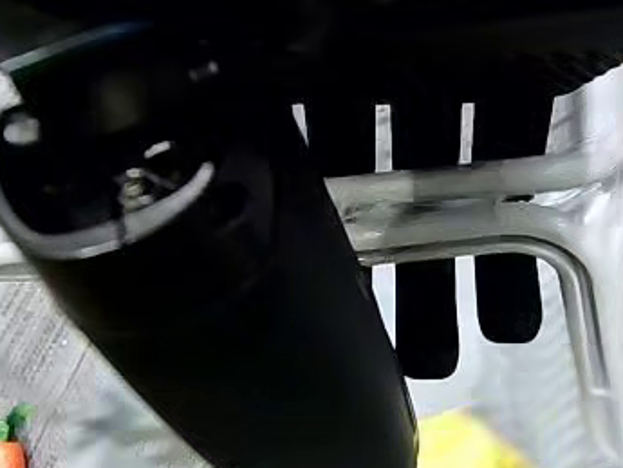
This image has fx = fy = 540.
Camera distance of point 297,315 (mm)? I'd say 63 mm.
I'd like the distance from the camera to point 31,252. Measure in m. About 0.06 m from the camera.
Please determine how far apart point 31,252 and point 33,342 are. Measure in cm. Looks like 79 cm.
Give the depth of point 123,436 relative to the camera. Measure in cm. 29 cm from the camera.
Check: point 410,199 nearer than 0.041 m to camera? no
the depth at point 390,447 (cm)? Its depth is about 8 cm.
